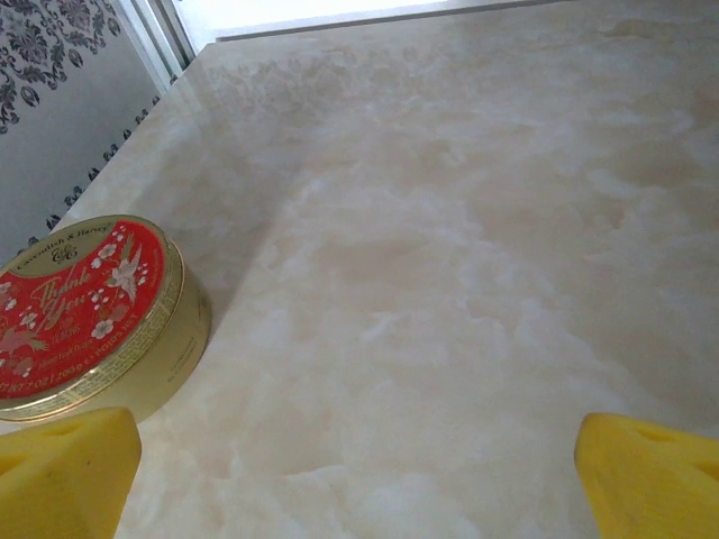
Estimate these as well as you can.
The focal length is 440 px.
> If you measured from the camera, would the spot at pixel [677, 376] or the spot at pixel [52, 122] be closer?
The spot at pixel [677, 376].
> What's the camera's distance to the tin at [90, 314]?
0.175 metres.
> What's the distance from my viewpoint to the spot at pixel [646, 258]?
0.185 metres.
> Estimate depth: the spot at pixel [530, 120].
0.258 metres.
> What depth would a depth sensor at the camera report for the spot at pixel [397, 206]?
0.235 metres.
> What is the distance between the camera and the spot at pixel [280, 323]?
0.202 metres.
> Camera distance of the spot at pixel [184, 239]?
0.253 metres.
